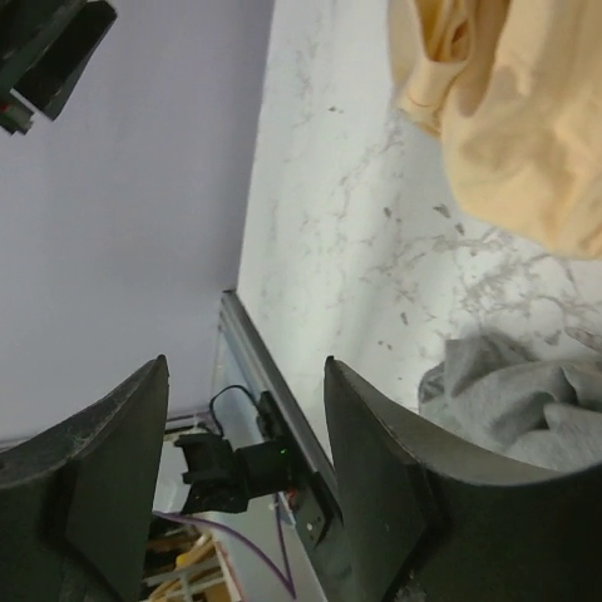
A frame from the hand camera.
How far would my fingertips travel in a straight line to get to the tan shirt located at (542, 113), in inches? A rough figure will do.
7 in.
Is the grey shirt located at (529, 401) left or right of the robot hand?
Right.
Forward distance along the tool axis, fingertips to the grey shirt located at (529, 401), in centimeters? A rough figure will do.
3 cm.
